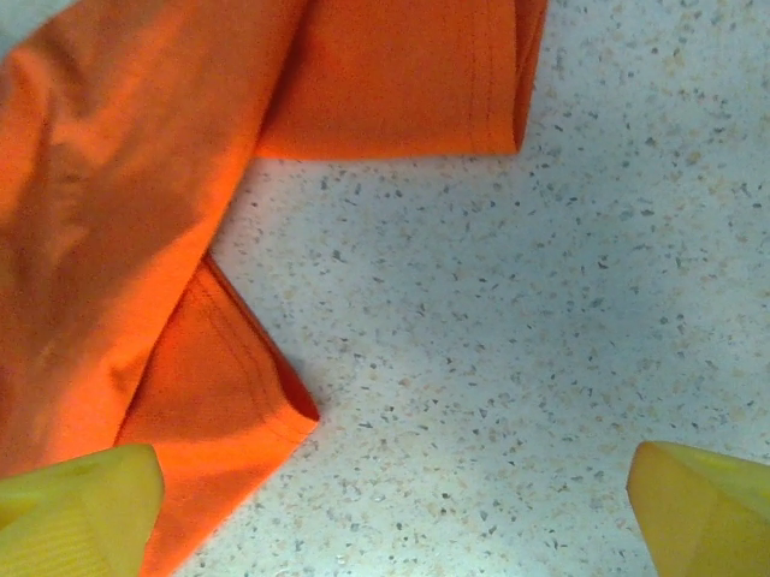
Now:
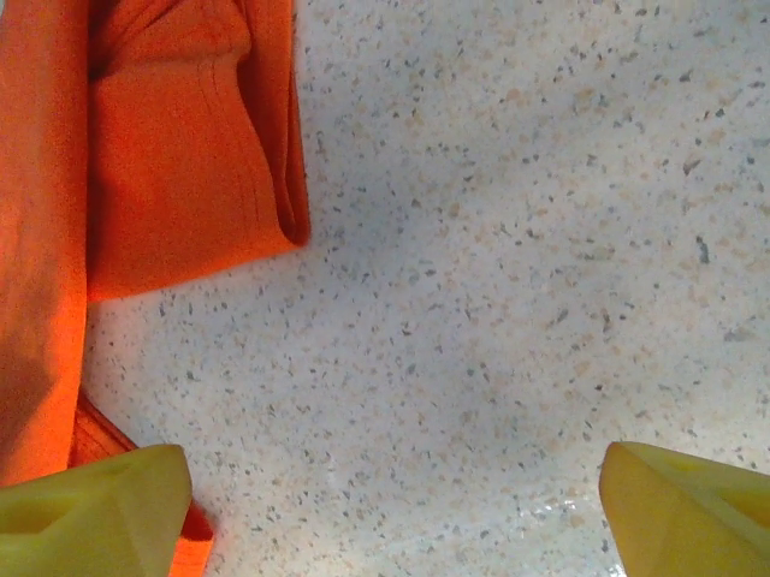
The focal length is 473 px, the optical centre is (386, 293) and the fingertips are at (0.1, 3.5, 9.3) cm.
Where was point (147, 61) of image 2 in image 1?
out of view
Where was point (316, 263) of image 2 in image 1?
[519, 175]
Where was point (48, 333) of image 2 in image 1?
[208, 169]
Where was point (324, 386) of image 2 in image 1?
[490, 298]
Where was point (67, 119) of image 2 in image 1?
out of view
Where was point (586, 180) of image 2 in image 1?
out of view
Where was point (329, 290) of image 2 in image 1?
[526, 204]
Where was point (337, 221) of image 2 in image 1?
[555, 140]
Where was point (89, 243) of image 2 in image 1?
[275, 93]
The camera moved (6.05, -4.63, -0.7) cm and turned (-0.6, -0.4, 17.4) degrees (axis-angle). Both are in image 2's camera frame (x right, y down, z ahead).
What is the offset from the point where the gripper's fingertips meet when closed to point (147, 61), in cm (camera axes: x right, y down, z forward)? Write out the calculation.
Same point in image 1: out of view, so can't triangulate
Estimated depth ≈ 19.3 cm
Right of the camera ≈ -9.9 cm
Down from the camera ≈ -9.6 cm
Offset = (right, down, depth) − fingertips = (-9.9, -9.6, 19.3) − (0.1, 3.5, 9.3) = (-10.0, -13.1, 10.0) cm
Between the fingers? no
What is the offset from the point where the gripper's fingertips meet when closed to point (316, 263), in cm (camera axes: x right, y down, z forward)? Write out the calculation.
Same point in image 1: (519, 175)
Lens distortion: small
Corrected for the turn = (519, 175) rotated by (0.6, 0.4, -17.4) degrees = (481, 135)
Shift in x = 481 − 316 = 165 px
Pixels from centre = 481 − 386 = 95 px
Depth = (focal length × move right − pixels from centre × move ahead) / shift = (473 × 6.05 − 95 × (-0.7)) / 165 = (2861.65 − (-66.5)) / 165 = 2928.15 / 165 = 17.7 cm
Right of the camera = (x − centre x) × depth / focal length = (316 − 386) × 17.7 / 473 = -2.6 cm
Down from the camera = (y − centre y) × depth / focal length = (263 − 293) × 17.7 / 473 = -1.1 cm
Offset = (right, down, depth) − fingertips = (-2.6, -1.1, 17.7) − (0.1, 3.5, 9.3) = (-2.7, -4.6, 8.4) cm
Between the fingers? no
